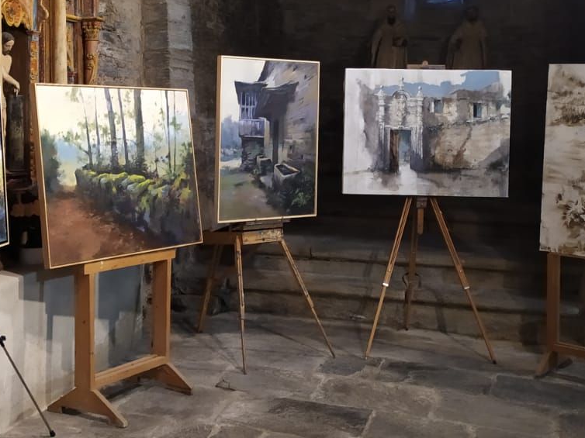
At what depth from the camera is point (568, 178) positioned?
4379 millimetres

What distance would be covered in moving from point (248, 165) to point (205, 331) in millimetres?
1265

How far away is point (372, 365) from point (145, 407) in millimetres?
1331

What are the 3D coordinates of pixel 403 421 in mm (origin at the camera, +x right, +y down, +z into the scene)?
(470, 872, 3794)

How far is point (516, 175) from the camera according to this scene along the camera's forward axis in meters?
8.12

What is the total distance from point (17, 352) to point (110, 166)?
91 cm

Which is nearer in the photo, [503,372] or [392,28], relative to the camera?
[503,372]

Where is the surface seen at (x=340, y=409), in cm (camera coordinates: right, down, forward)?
(20, 85, 389)

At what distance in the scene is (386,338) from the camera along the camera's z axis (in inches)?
201

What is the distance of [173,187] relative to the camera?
3.88 m

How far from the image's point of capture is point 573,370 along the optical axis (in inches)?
183

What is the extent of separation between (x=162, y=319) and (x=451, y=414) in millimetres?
1385

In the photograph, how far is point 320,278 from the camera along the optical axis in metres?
5.65

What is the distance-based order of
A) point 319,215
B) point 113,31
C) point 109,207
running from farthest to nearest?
point 319,215, point 113,31, point 109,207

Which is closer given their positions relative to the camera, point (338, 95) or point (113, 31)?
point (113, 31)

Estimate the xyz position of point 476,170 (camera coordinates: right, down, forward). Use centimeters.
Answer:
(102, -28, 472)

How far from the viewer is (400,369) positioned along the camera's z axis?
452 cm

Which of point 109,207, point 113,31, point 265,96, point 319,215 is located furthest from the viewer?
point 319,215

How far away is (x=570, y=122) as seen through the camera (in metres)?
4.34

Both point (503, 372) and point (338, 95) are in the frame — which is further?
point (338, 95)

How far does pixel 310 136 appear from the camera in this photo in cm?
456

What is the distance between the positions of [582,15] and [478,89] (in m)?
3.61

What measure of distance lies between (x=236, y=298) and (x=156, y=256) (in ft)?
6.55
